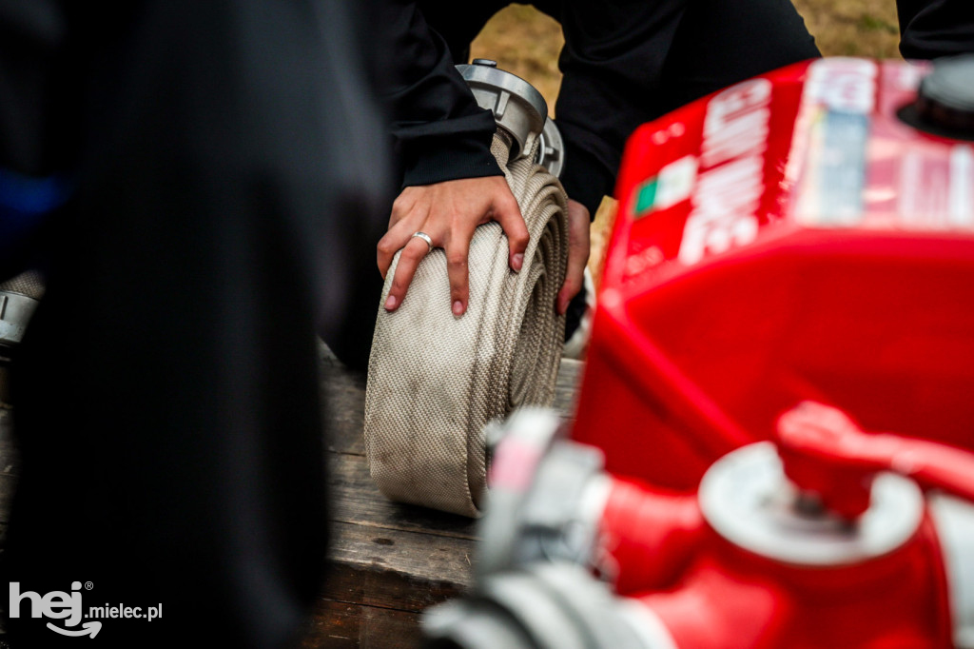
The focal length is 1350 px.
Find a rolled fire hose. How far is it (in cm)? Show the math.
Position in the image: (471, 346)
Endpoints: (408, 501), (544, 108)
Size in the image = sqrt((544 - 408)^2 + (501 - 108)^2) = 416 px
Physical size ≈ 32.7 cm
Distance = focal length * physical size / size in the image = 1350 * 32.7 / 416 = 106.1 cm
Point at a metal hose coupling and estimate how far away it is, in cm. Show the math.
Position in the image: (516, 112)
Endpoints: (474, 59), (564, 167)
Size in the image = sqrt((564 - 474)^2 + (167 - 59)^2) = 141 px
Physical size ≈ 12.7 cm
Distance = focal length * physical size / size in the image = 1350 * 12.7 / 141 = 121.6 cm
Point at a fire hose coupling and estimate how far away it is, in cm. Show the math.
Position in the image: (539, 495)
Endpoints: (535, 560), (545, 409)
Size in the image = sqrt((545 - 535)^2 + (560 - 409)^2) = 151 px
Physical size ≈ 8.0 cm
Distance = focal length * physical size / size in the image = 1350 * 8.0 / 151 = 71.5 cm
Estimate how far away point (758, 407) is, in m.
0.76
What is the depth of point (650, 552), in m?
0.74
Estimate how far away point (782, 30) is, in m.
1.32
